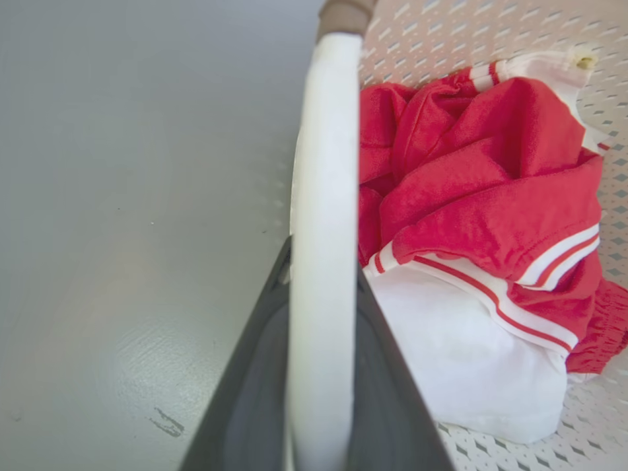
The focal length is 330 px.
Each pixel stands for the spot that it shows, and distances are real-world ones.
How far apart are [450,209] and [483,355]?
0.07m

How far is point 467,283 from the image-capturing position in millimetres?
156

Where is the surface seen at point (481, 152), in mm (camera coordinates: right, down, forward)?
(78, -39, 150)

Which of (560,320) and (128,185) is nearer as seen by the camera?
(560,320)

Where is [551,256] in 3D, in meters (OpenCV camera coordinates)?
(0.104, 0.009, 0.143)

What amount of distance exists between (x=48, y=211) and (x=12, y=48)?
5.25 inches

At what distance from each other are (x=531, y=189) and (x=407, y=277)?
6.7cm

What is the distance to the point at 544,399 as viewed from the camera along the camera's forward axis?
15.5 centimetres

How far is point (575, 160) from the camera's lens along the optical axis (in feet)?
0.52

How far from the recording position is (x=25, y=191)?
0.731ft

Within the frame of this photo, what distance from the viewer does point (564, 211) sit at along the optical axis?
0.14 metres

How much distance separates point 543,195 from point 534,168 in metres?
0.01

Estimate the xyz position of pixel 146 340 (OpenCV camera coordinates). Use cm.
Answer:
(-11.7, 7.3, 22.1)

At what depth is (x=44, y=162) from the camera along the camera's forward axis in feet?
0.74

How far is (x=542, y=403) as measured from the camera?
0.16 m

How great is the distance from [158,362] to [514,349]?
0.716ft

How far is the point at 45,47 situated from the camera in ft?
0.75

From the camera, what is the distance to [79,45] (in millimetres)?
229

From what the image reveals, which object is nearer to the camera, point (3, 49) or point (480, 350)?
point (480, 350)

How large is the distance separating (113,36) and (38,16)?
0.07 metres
